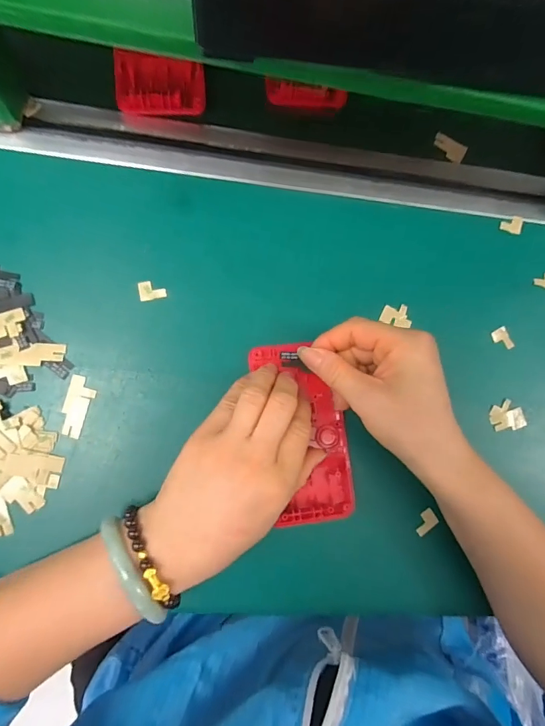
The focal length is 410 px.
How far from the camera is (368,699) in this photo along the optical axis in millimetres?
206

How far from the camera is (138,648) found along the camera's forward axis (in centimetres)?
37.5

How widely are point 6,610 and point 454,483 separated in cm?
25.9

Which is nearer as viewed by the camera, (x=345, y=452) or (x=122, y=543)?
(x=122, y=543)

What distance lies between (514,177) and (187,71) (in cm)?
28.0

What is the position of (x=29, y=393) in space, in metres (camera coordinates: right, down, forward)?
(-0.162, 0.020, 0.272)

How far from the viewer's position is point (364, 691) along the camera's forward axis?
0.21 meters

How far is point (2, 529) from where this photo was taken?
26.0cm

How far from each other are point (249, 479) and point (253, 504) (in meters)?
0.01

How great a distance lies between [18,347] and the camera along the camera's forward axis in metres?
0.27

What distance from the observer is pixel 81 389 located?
10.85 inches

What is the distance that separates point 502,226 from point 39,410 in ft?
1.23

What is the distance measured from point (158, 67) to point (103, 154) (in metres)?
0.08

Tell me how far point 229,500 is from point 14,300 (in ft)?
0.65

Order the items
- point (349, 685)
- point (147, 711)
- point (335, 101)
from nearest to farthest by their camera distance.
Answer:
point (349, 685) → point (147, 711) → point (335, 101)

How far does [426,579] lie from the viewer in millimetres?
294

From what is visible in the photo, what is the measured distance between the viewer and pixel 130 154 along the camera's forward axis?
0.30 m

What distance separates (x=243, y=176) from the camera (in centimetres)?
31.6

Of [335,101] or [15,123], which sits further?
[335,101]

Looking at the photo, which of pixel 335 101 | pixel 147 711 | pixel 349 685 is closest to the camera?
pixel 349 685

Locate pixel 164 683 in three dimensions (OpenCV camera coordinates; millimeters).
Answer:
(-74, 219, 279)

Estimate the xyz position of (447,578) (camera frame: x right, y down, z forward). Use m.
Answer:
(0.124, 0.153, 0.289)
